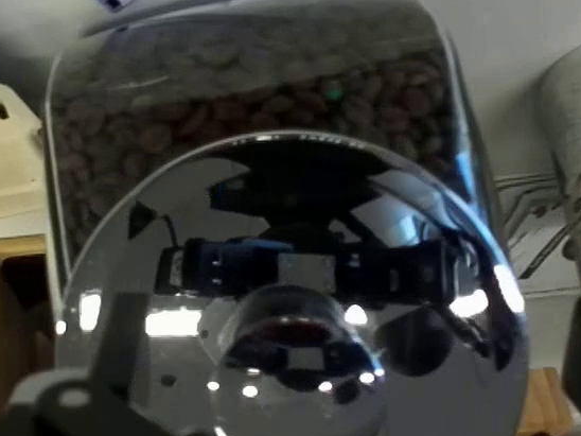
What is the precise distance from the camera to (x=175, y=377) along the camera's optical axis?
0.20 meters

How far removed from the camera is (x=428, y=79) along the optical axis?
0.24 metres

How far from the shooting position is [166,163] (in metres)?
0.22

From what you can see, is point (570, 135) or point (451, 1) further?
point (570, 135)

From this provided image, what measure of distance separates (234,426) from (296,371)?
0.02 meters

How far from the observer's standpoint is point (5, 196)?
1.131 feet

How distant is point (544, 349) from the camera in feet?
1.75

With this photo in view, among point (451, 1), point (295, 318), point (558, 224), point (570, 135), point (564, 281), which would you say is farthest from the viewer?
point (564, 281)

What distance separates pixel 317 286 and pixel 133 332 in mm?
78

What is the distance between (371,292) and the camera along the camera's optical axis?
205 mm

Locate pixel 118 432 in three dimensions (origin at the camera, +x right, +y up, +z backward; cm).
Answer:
(-2.3, -2.9, -10.2)

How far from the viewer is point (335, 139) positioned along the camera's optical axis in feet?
0.69

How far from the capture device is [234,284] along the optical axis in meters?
0.20

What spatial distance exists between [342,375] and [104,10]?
17.2 cm

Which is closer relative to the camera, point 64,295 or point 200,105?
point 64,295

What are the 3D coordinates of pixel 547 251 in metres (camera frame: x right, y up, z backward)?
(0.154, -0.021, -0.490)

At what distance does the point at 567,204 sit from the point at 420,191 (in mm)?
168

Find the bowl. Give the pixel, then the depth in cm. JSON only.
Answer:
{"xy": [256, 67], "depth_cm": 23.8}
